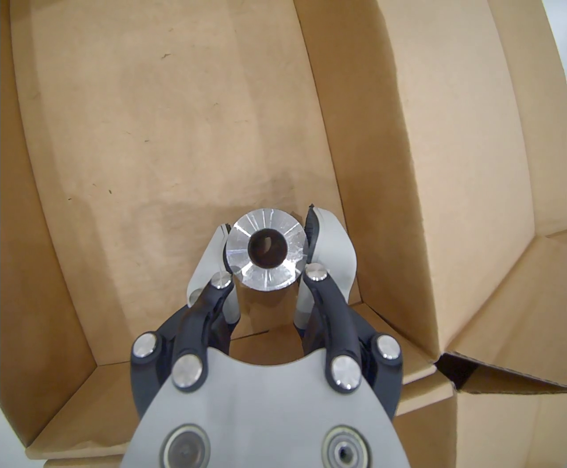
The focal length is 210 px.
Could you tell me how far apart the spot at pixel (296, 298) and the silver bushing at (265, 271) really are? Use centimetres. Just the number. 6.7
The spot at pixel (296, 298) is how far from the camera? Use centimetres. Just the number. 15.5
Is the silver bushing at (265, 271) more than 20 cm from where the picture was taken? No
